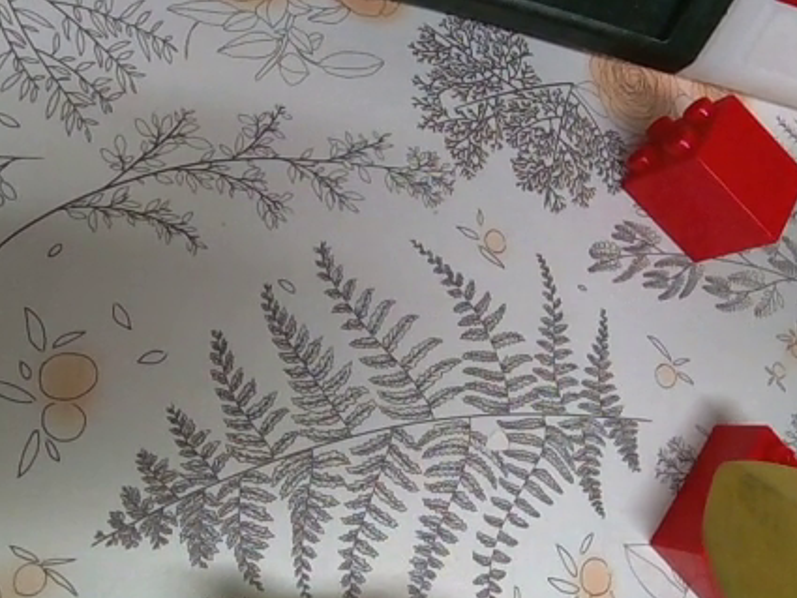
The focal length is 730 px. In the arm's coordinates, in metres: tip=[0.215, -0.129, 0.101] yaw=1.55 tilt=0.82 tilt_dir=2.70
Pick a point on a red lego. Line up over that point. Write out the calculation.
Red lego: at (711, 175)
Spot straight below the gripper: (192, 475)
Gap right in the image: about 0.146 m
Gap up in the image: about 0.083 m
Image right, in the arm's axes = (cos(yaw), sin(yaw)) = (cos(1.55), sin(1.55)) = (0.021, 1.000)
Image up, in the arm's axes = (-sin(yaw), cos(yaw)) = (-1.000, 0.021)
Move = gap right * image right + gap up * image up = 0.146 * (0.021, 1.000) + 0.083 * (-1.000, 0.021) = (-0.080, 0.148) m
New position = tip + move = (0.215, -0.129) + (-0.080, 0.148) = (0.135, 0.019) m
Distance to move = sqrt((-0.080)^2 + 0.148^2) = 0.168 m
Lined up to begin with (within 0.02 m)? 0.168 >= 0.02, so no
